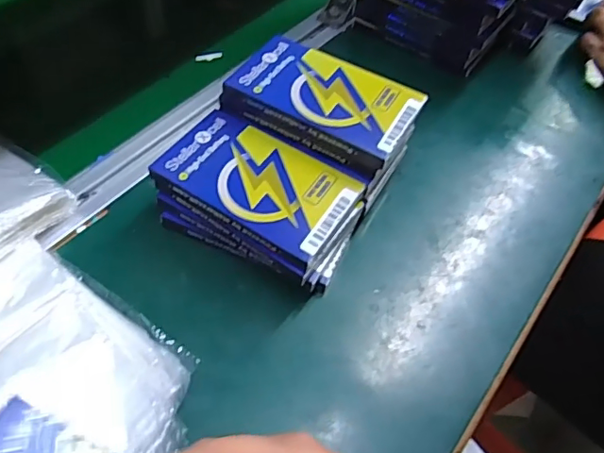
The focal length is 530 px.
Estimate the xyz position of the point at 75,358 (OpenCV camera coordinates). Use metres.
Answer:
(-0.137, 0.079, 0.319)

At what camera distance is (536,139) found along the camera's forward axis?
486mm

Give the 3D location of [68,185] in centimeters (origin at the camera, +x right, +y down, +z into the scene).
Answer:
(-18.7, -3.3, 41.5)

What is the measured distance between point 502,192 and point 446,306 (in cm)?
12.6

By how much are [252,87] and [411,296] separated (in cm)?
19.1

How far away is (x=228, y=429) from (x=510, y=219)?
26.6 cm

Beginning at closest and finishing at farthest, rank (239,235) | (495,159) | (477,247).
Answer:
(239,235) < (477,247) < (495,159)

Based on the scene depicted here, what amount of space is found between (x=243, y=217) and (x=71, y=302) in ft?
0.405

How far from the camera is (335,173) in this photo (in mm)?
378

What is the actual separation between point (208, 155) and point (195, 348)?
0.134 metres

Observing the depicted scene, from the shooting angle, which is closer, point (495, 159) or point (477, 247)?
point (477, 247)

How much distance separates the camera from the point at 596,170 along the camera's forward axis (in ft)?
1.534

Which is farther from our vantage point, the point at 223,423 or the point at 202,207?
the point at 202,207

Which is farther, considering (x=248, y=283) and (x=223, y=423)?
(x=248, y=283)

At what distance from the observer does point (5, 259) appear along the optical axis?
0.356 meters

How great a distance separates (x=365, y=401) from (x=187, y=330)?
0.404ft

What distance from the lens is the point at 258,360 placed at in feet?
1.144

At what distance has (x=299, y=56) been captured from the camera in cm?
41.2

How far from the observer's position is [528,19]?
53.5 cm

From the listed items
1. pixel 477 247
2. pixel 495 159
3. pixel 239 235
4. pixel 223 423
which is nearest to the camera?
pixel 223 423

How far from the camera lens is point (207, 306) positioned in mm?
366

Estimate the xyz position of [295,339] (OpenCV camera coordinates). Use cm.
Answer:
(-0.5, 7.4, 35.8)

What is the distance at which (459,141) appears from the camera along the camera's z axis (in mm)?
485
